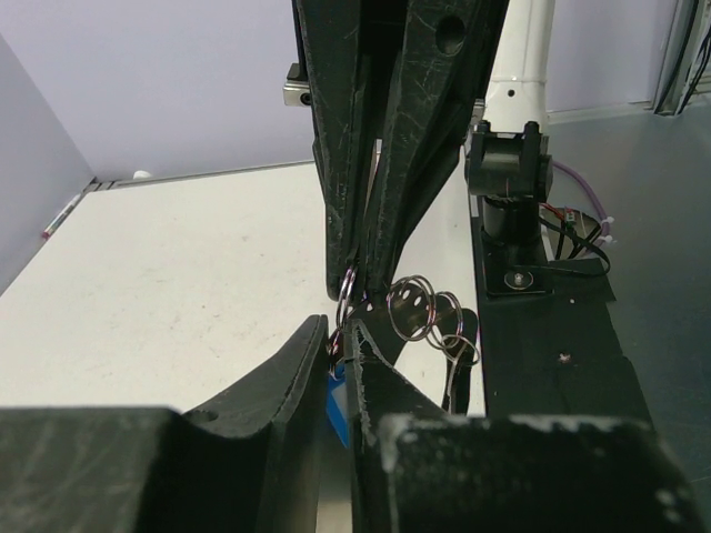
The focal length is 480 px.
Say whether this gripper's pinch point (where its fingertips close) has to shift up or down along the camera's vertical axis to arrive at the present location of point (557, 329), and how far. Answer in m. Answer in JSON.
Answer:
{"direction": "down", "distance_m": 0.044}

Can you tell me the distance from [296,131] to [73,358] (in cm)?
50.6

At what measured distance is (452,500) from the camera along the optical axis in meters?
0.03

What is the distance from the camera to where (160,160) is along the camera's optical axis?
942 mm

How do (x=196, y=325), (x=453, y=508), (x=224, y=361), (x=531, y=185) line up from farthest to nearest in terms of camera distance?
1. (x=196, y=325)
2. (x=224, y=361)
3. (x=531, y=185)
4. (x=453, y=508)

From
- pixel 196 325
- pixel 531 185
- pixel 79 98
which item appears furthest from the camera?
pixel 79 98

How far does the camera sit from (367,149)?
0.479 ft

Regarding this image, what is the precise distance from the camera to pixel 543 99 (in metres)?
0.47

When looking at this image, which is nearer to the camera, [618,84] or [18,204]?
[618,84]

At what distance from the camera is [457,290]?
1.801 feet

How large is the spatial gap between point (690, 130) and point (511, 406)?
51.8 cm

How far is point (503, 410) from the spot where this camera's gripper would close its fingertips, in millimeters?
331

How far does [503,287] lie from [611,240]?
142mm

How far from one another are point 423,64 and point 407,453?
0.402 ft

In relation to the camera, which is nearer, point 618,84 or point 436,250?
point 436,250

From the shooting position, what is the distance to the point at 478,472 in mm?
30

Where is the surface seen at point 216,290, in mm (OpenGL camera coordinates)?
(-184, -32, -632)

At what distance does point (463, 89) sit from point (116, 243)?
0.74 metres

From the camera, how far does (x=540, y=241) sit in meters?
0.56

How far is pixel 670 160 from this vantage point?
2.086 feet

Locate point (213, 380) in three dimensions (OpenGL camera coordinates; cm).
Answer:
(-15.5, -12.5, -52.3)

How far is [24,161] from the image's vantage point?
83.7 centimetres

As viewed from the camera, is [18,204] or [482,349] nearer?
[482,349]

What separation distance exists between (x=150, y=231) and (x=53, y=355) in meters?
0.25

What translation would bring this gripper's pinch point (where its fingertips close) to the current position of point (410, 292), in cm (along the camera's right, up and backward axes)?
(2.5, 1.0, -2.0)

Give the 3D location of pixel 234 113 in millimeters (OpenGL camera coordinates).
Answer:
(-213, 270, -849)

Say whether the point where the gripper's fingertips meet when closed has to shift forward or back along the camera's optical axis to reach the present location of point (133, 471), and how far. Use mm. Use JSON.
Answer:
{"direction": "back", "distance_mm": 118}
